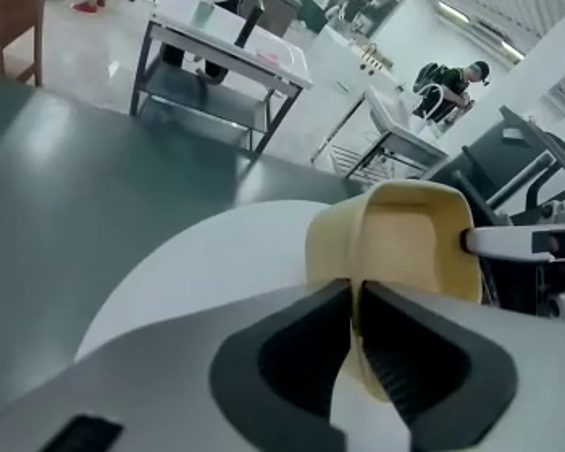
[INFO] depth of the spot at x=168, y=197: 941 millimetres.
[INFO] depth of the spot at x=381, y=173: 2133 millimetres.
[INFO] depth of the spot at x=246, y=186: 1136 millimetres.
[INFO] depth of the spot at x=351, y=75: 3215 millimetres.
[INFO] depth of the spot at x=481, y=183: 888 millimetres.
